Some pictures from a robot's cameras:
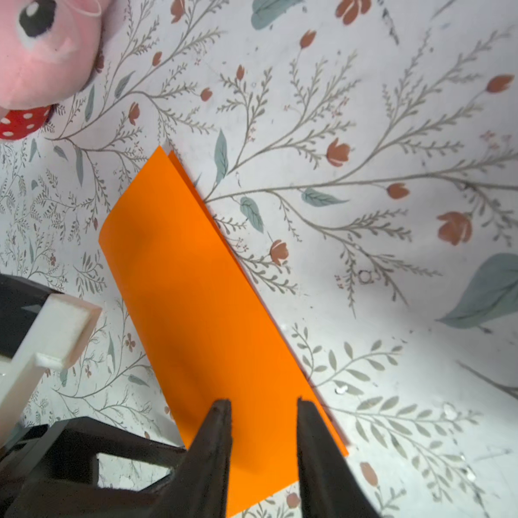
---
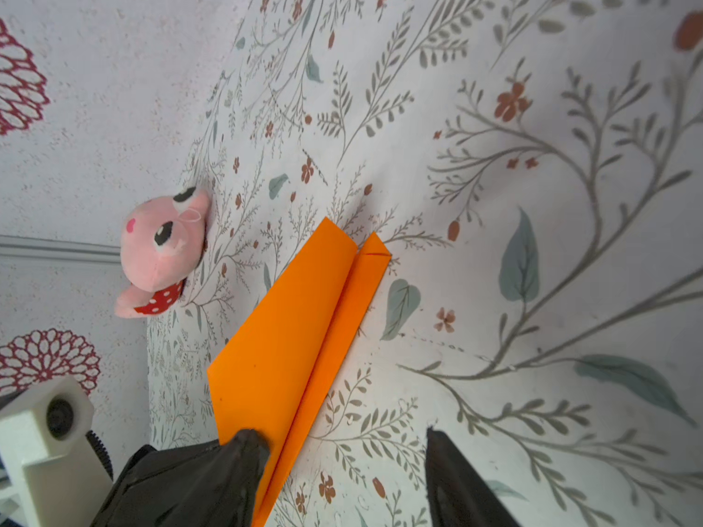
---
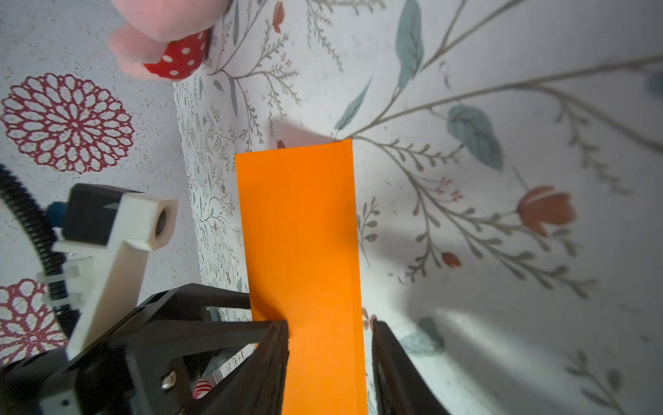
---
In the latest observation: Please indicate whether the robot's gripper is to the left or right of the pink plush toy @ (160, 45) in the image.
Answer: right
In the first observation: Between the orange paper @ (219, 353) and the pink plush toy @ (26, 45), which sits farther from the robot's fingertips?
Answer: the pink plush toy
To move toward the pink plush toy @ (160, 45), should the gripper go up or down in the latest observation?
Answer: up
